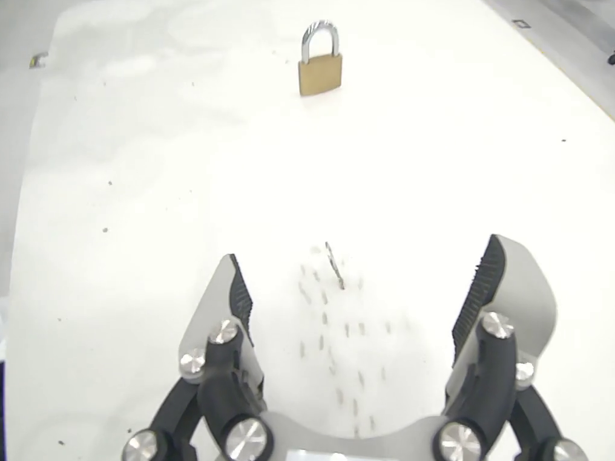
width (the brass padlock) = 4 cm
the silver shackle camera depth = 25 cm
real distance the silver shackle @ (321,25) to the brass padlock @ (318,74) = 4 cm
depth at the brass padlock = 28 cm
